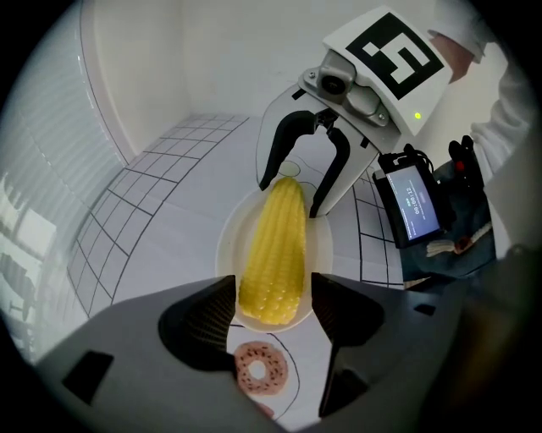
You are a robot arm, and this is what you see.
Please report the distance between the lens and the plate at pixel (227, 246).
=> 12.9 cm or so.
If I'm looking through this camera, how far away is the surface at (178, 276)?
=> It's roughly 11.4 cm from the lens.
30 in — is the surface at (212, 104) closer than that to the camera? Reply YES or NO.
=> YES
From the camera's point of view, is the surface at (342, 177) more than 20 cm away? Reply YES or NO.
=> NO
